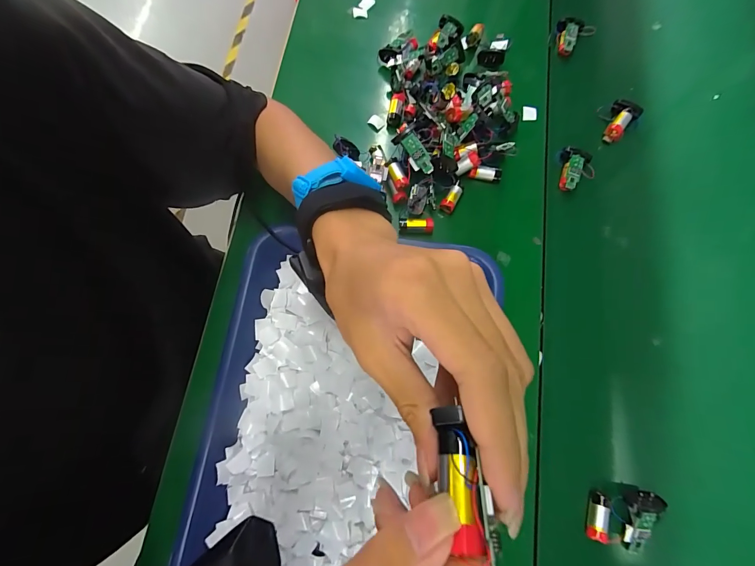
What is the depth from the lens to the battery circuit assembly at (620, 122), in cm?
42.7
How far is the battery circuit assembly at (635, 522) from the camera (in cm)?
30.8
